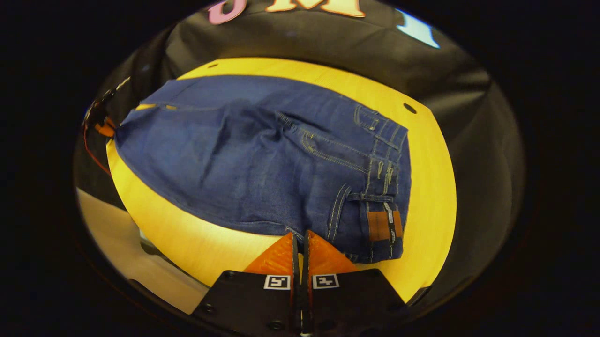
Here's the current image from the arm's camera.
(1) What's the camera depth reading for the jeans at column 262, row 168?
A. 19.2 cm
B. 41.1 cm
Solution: A.
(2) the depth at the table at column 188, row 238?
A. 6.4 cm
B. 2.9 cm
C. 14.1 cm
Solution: C.
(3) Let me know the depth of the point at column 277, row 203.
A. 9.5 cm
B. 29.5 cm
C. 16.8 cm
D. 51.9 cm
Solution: C.
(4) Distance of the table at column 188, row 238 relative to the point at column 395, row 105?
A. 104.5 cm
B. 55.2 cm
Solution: B.
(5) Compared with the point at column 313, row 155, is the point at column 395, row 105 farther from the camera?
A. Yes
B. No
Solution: A.
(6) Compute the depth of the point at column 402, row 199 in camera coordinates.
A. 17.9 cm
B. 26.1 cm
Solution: A.
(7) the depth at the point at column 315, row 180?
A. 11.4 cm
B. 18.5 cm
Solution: B.
